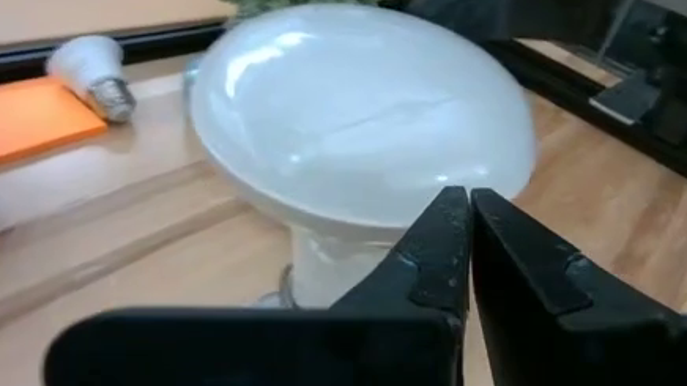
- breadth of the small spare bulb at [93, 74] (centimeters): 6.0
